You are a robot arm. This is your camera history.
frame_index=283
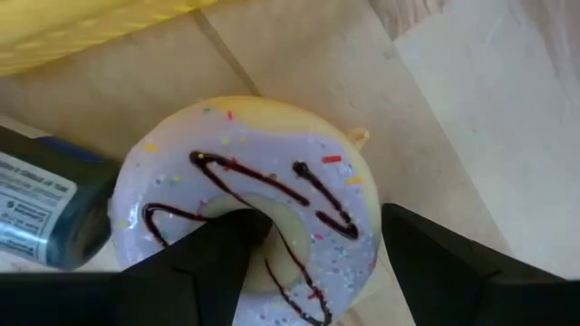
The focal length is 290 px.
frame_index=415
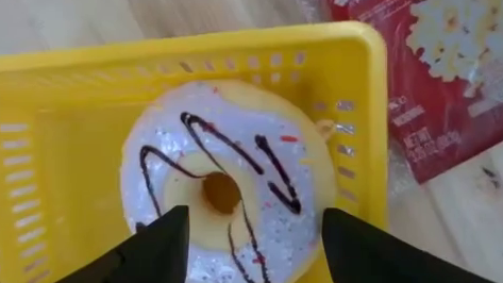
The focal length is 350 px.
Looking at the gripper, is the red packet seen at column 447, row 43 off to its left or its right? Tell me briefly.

The red packet seen at column 447, row 43? right.

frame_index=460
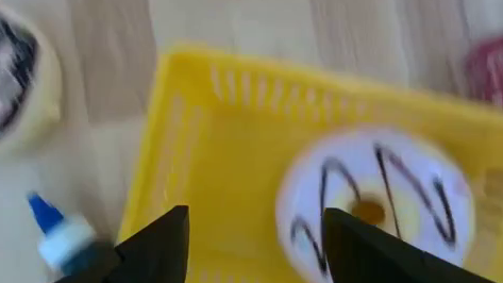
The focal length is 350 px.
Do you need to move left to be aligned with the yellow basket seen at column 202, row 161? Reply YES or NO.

YES

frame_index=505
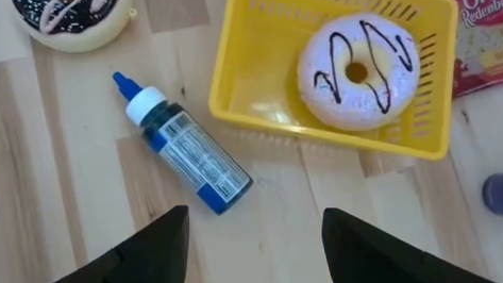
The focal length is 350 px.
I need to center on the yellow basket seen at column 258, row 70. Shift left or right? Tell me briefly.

Right, no doubt.

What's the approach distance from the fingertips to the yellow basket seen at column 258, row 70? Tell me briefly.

Still 181 mm.

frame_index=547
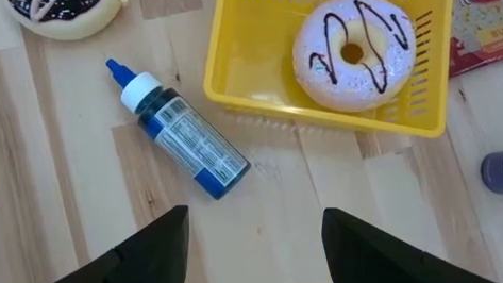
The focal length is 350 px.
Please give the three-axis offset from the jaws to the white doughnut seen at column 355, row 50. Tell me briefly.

The move is 83 mm to the right, 44 mm up and 162 mm forward.

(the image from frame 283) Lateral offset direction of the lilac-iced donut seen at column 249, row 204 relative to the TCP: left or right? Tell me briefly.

For the lilac-iced donut seen at column 249, row 204, it's left.

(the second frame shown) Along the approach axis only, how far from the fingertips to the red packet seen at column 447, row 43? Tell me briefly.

That'd be 36 mm.

